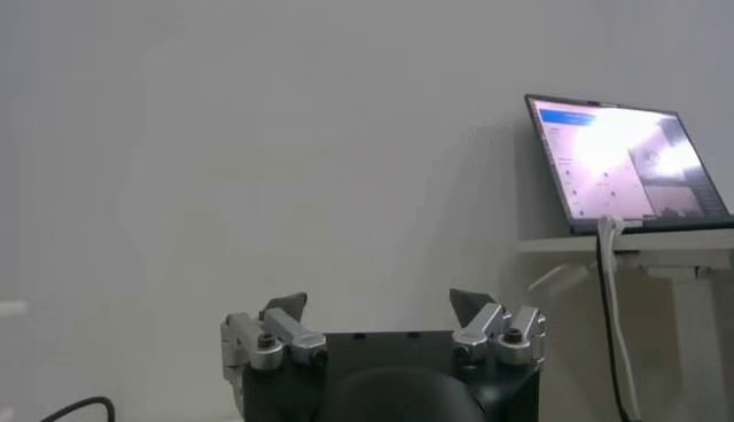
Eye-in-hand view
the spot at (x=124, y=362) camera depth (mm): 474
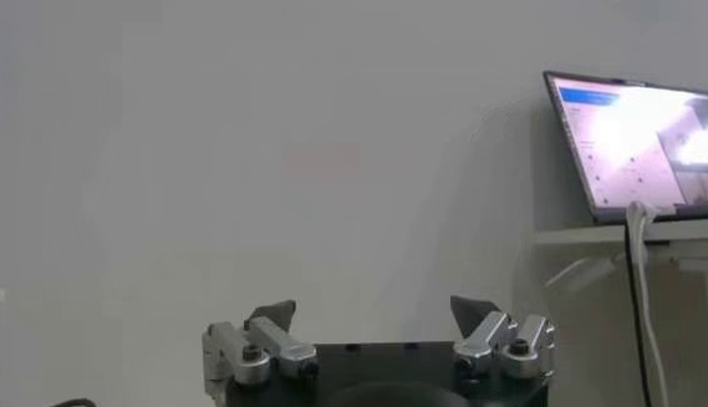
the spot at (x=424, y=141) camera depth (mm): 595
